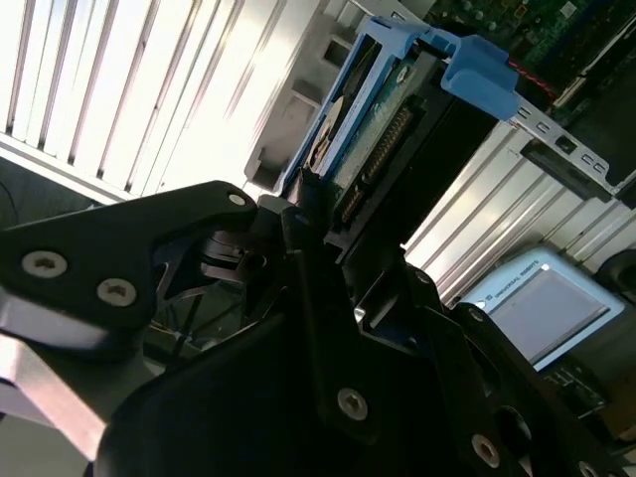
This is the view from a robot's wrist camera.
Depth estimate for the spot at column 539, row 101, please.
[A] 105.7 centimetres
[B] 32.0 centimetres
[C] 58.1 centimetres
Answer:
B
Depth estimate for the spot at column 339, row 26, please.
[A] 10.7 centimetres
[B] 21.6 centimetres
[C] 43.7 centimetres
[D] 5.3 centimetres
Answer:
C
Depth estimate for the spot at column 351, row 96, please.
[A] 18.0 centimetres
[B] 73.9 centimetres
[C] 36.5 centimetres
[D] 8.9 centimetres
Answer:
A
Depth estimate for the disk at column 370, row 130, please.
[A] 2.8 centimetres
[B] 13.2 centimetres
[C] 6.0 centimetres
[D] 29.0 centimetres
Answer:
B
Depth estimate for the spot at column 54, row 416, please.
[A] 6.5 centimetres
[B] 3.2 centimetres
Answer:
A
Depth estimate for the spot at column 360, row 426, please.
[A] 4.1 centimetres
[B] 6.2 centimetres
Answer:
B
